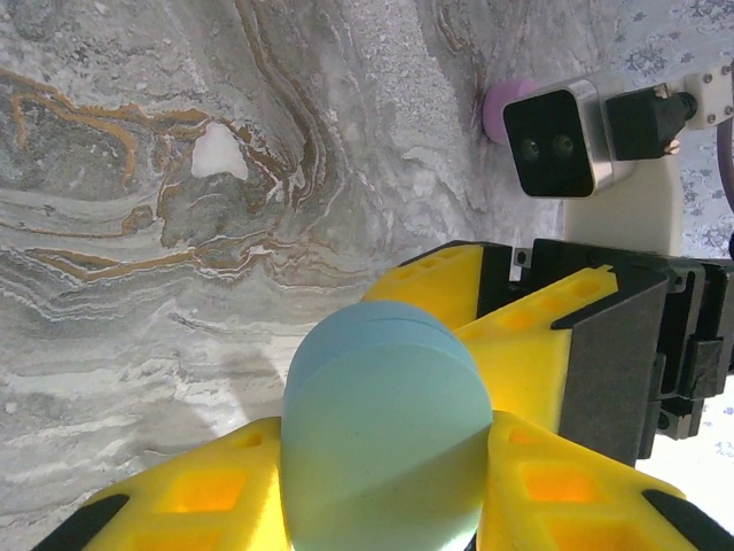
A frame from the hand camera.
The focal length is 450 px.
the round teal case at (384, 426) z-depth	8 centimeters
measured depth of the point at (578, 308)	12 centimeters
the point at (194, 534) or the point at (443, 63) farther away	The point at (443, 63)
